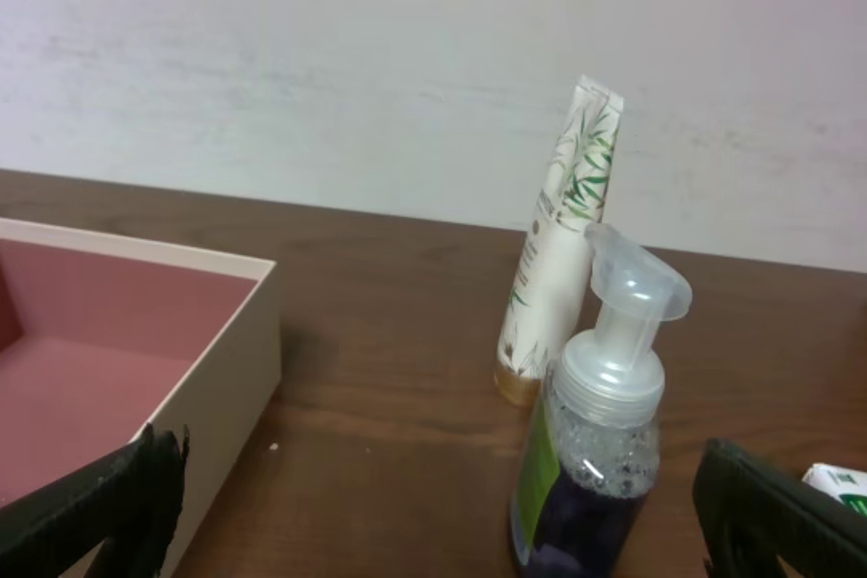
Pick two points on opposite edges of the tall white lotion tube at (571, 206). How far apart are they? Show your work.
Physical size ≈ 20.5 cm
Edge pixels: (516, 403), (605, 86)
Size in pixels = sqrt((605 - 516)^2 + (403 - 86)^2) = 329 px
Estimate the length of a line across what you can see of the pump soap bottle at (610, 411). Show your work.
Physical size ≈ 4.5 cm
Edge pixels: (541, 394), (655, 423)
Size in pixels = sqrt((655 - 541)^2 + (423 - 394)^2) = 118 px
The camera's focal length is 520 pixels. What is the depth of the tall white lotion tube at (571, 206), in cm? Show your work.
Depth = focal length * physical size / size in pixels = 520 * 20.5 / 329 = 32.4 cm
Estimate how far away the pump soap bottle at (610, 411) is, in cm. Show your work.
Depth = focal length * physical size / size in pixels = 520 * 4.5 / 118 = 19.8 cm
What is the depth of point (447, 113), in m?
0.545
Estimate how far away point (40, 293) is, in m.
0.340
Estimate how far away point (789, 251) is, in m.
0.612
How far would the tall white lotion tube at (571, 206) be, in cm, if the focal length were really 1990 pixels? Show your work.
Depth = focal length * physical size / size in pixels = 1990 * 20.5 / 329 = 124.0 cm
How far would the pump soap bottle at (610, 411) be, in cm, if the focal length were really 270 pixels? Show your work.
Depth = focal length * physical size / size in pixels = 270 * 4.5 / 118 = 10.3 cm
